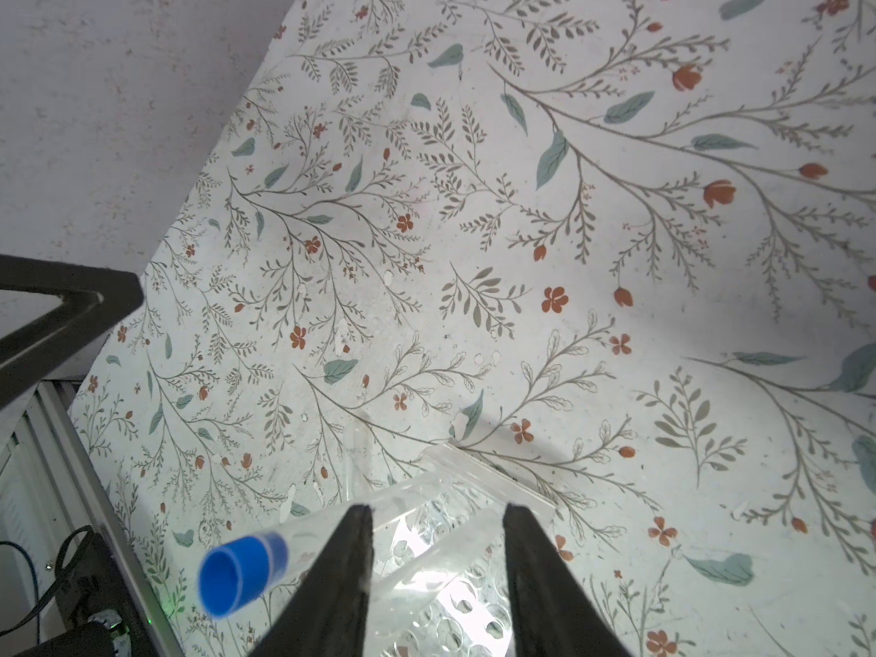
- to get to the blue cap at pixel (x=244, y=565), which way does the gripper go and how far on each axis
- Left by 0.050 metres, then down by 0.011 metres, then back by 0.002 metres
